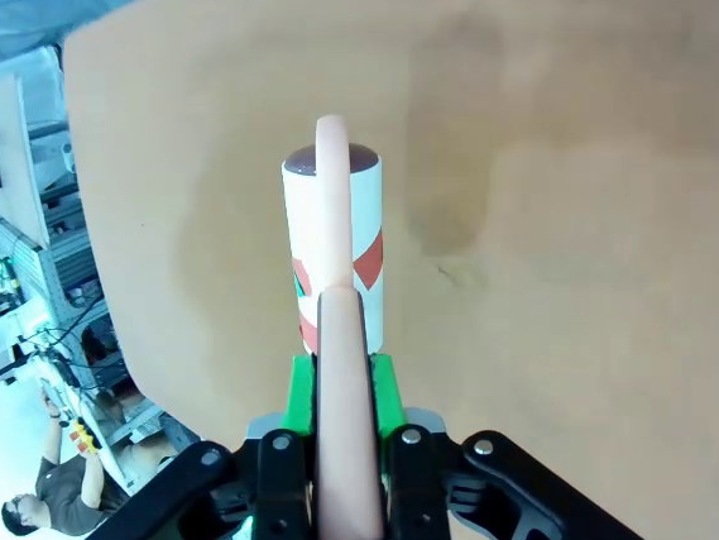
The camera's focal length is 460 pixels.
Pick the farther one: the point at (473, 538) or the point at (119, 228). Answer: the point at (119, 228)
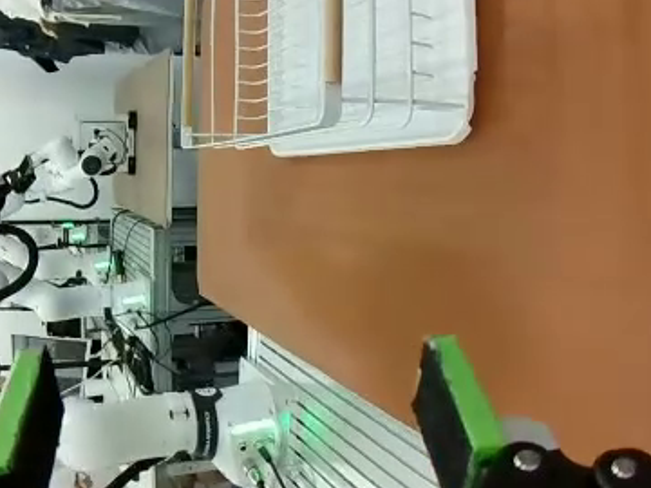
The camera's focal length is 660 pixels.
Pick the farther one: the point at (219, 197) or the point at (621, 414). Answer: the point at (219, 197)
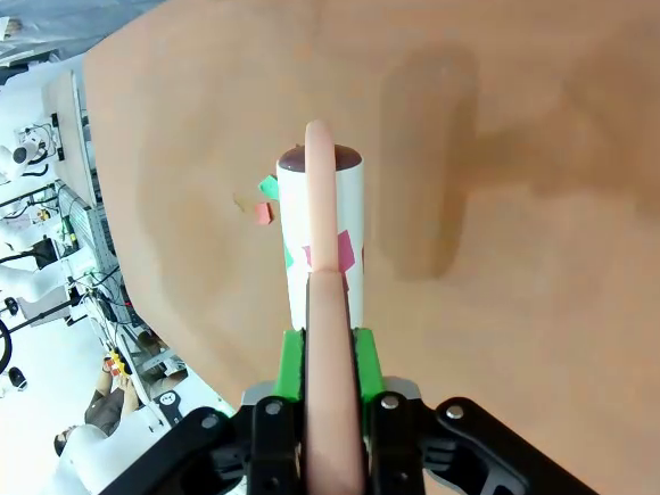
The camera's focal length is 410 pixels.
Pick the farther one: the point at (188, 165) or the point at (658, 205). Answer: the point at (188, 165)
